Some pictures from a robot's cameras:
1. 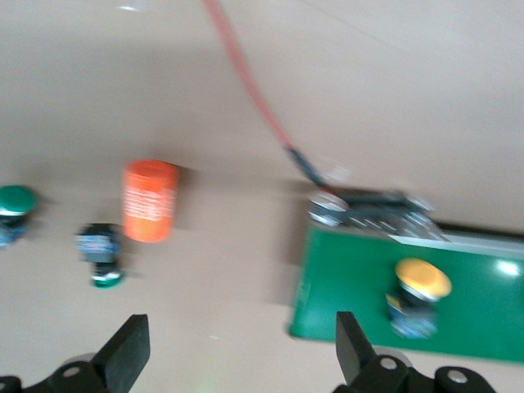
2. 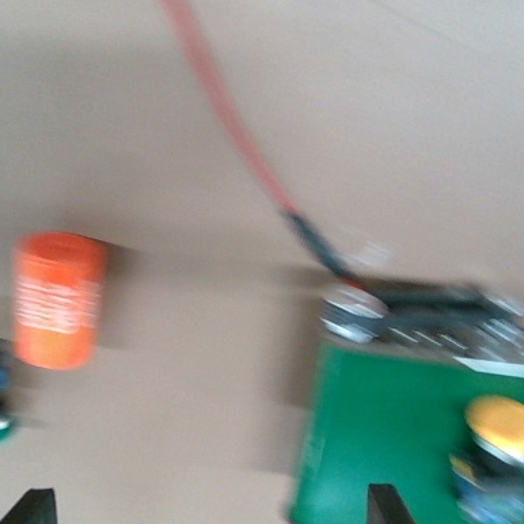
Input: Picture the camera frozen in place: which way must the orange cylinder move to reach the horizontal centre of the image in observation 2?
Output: Right.
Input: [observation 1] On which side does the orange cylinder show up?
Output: Left.
